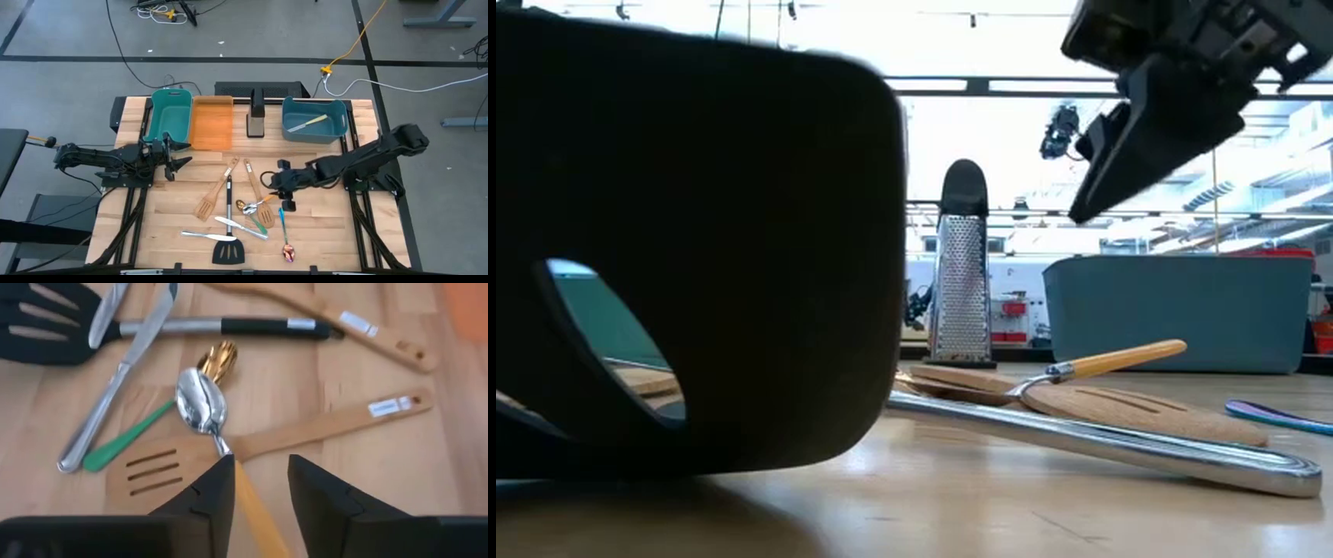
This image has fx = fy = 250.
[request] The green-handled utensil at pixel 126,439: left or right of the hand?
[reply] For the green-handled utensil at pixel 126,439, it's left.
[request] What is the remaining forward travel for the fingers to reach the orange handle at pixel 256,511? Report lengths in cm. Round it.
[reply] Close to 7 cm.
[request] pointing line of jaws within 4 cm of the orange handle at pixel 256,511
True or false?
[reply] False.
[request] distance camera the green-handled utensil at pixel 126,439
Report lengths in cm. Round it.
[reply] Roughly 22 cm from the viewpoint.
